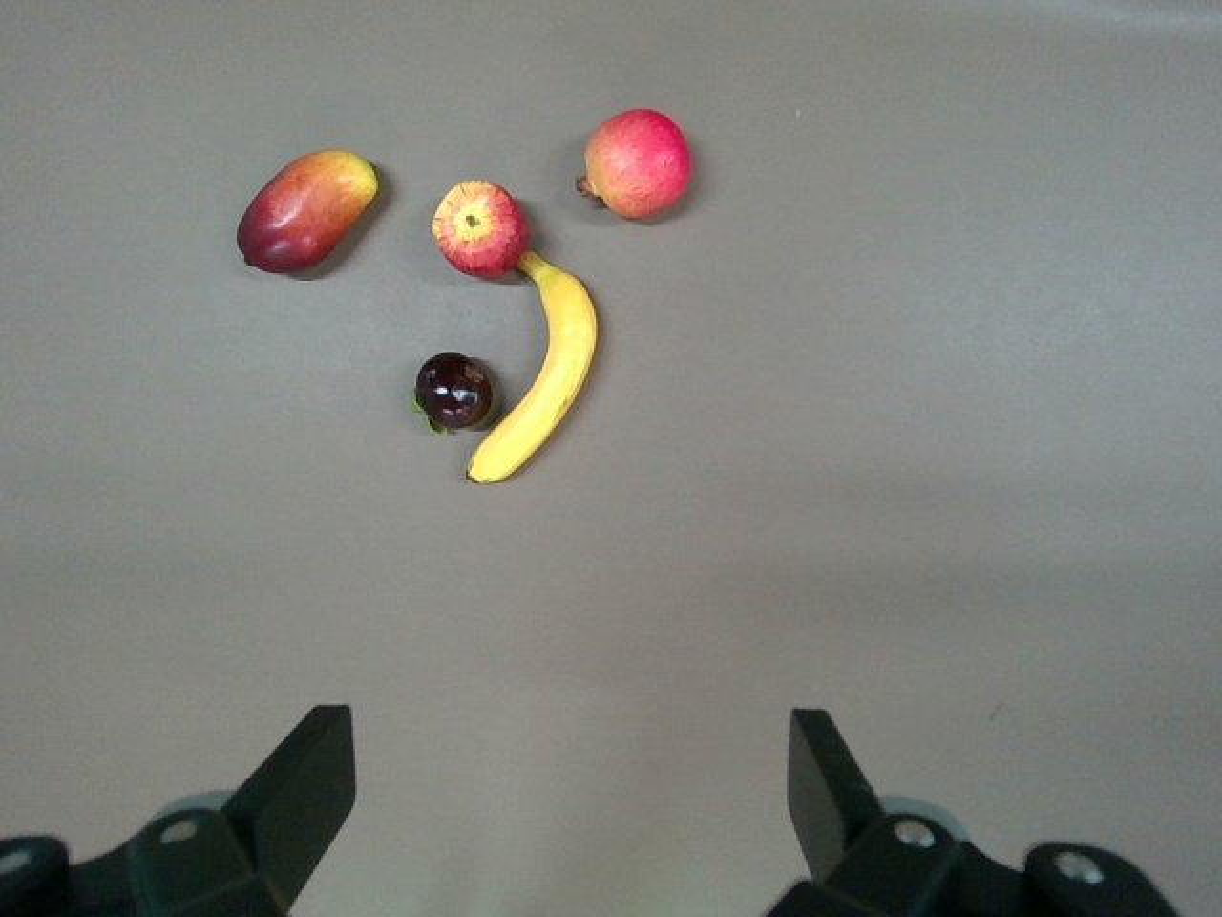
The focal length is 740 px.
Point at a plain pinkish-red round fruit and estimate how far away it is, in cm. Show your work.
Position in the image: (636, 163)
Opposite edges: (592, 135), (686, 191)
Apparent span = √((686 - 592)² + (191 - 135)²) = 109 px
True span ≈ 7.9 cm
Depth = focal length · true span / apparent span = 740 · 7.9 / 109 = 53.6 cm
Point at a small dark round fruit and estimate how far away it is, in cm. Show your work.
Position in the image: (455, 390)
Opposite edges: (441, 353), (466, 428)
Apparent span = √((466 - 441)² + (428 - 353)²) = 79 px
True span ≈ 6.1 cm
Depth = focal length · true span / apparent span = 740 · 6.1 / 79 = 57.1 cm
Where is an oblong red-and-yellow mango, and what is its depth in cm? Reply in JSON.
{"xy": [306, 209], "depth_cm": 56.0}
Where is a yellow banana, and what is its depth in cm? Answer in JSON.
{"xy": [545, 373], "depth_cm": 58.2}
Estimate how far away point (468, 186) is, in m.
0.545
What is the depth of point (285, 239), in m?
0.567
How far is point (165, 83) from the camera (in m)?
0.603
